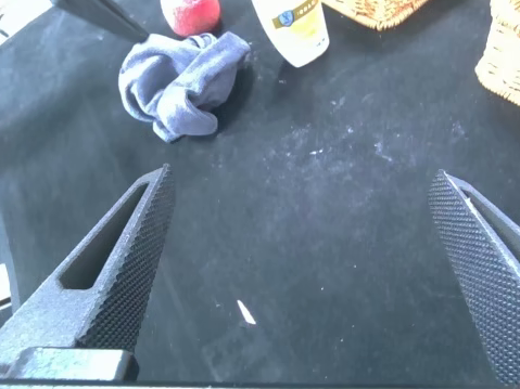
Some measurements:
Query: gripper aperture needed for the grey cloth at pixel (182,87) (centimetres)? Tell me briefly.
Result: To grasp the grey cloth at pixel (182,87), the gripper must open about 11.0 cm.
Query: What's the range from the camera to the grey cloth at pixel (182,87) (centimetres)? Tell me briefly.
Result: The grey cloth at pixel (182,87) sits 33.3 cm from the camera.
